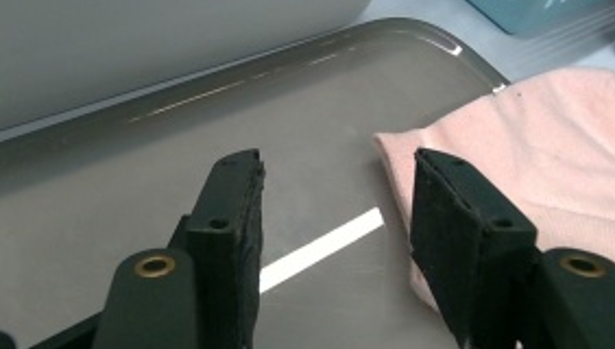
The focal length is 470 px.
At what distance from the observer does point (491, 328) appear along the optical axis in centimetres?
7.7

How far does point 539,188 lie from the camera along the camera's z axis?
0.572ft

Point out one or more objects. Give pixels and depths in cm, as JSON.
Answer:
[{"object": "grey tray", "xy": [44, 217], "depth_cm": 13.8}]

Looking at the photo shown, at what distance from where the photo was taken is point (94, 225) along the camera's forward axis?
140 millimetres

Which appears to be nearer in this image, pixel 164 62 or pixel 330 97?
pixel 164 62

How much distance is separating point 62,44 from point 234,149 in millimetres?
64

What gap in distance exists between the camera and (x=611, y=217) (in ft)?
0.572

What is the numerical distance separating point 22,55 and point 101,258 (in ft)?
0.205

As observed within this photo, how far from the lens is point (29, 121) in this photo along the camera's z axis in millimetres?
152

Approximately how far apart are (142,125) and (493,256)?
0.426 feet

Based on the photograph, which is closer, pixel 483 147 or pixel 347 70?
pixel 483 147

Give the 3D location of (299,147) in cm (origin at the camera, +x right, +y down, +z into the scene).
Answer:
(-0.3, -1.0, 17.5)

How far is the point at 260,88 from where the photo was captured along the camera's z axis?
18.8 cm

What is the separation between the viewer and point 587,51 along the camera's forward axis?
10.17 inches

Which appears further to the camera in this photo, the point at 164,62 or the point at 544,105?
the point at 544,105

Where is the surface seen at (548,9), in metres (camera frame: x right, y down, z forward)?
(0.125, -0.086, 0.248)

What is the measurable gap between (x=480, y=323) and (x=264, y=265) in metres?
0.080

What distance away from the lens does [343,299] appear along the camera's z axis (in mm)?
145
